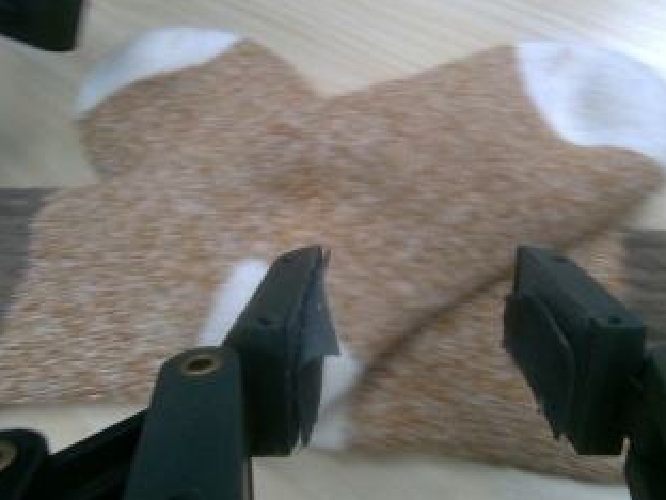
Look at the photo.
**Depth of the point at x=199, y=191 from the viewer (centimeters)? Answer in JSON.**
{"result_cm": 18.5}

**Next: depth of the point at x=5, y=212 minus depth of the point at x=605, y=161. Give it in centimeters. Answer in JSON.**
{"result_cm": 3.5}

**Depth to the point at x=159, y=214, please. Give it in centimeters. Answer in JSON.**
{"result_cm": 18.3}

